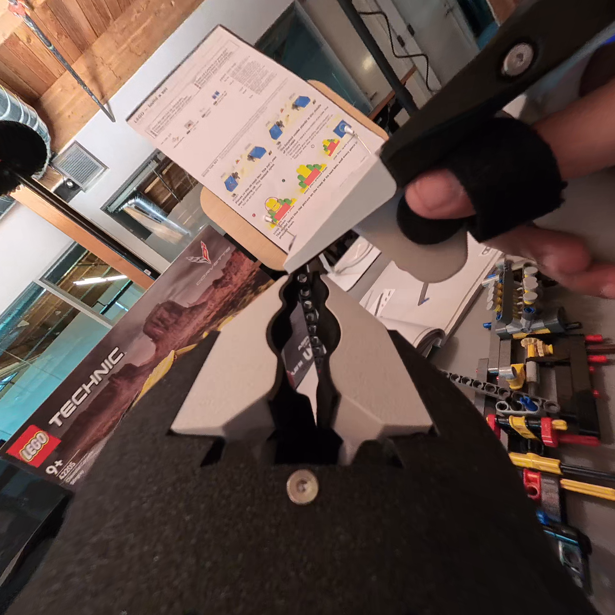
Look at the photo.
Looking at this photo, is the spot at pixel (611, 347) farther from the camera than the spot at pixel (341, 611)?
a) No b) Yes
b)
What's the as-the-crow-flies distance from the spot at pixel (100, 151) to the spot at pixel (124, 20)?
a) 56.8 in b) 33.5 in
a)
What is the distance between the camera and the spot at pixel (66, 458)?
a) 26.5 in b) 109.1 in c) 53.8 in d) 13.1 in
d)
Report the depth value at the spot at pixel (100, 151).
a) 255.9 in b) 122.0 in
b)
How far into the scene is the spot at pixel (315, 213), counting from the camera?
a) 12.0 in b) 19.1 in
b)
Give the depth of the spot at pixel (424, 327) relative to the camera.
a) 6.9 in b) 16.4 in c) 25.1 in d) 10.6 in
d)
